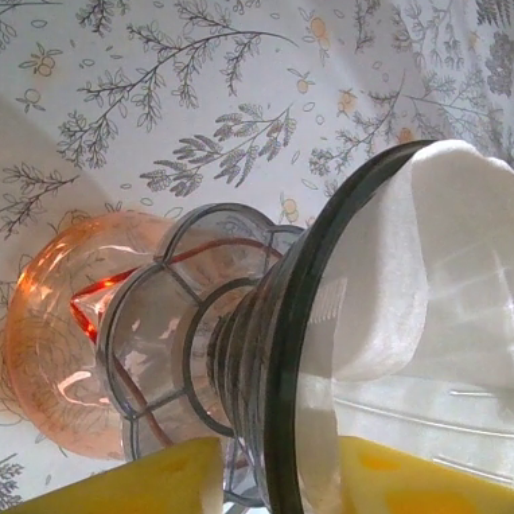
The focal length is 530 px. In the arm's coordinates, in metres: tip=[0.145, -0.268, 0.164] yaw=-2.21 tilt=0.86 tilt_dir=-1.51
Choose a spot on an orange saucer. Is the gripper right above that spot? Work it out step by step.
Orange saucer: pixel (53, 337)
Going straight down, the gripper lands at: (275, 460)
Error right in the image: about 0.011 m (measured in the arm's xy plane; from this camera angle, the point appears left of the landing spot)
Error up in the image: about 0.013 m
Image right, in the arm's axes = (cos(yaw), sin(yaw)) = (cos(-2.21), sin(-2.21)) = (-0.597, -0.803)
Image up, in the arm's axes = (-sin(yaw), cos(yaw)) = (0.803, -0.597)
Move = error right * image right + error up * image up = 0.011 * (-0.597, -0.803) + 0.013 * (0.803, -0.597) = (0.004, -0.017) m
Goal = tip + move = (0.145, -0.268) + (0.004, -0.017) = (0.149, -0.285) m
Distance to move = sqrt(0.004^2 + (-0.017)^2) = 0.017 m
Lined up (within 0.02 m)? 0.017 < 0.02, so yes
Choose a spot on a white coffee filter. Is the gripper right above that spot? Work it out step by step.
White coffee filter: pixel (450, 254)
Going straight down, the gripper lands at: (275, 460)
Error right in the image: about 0.063 m
Error up in the image: about 0.039 m
Image right, in the arm's axes = (cos(yaw), sin(yaw)) = (cos(-2.21), sin(-2.21)) = (-0.597, -0.803)
Image up, in the arm's axes = (-sin(yaw), cos(yaw)) = (0.803, -0.597)
Move = error right * image right + error up * image up = 0.063 * (-0.597, -0.803) + 0.039 * (0.803, -0.597) = (-0.006, -0.074) m
Goal = tip + move = (0.145, -0.268) + (-0.006, -0.074) = (0.139, -0.342) m
Distance to move = sqrt((-0.006)^2 + (-0.074)^2) = 0.074 m
Lined up (within 0.02 m)? 0.074 >= 0.02, so no
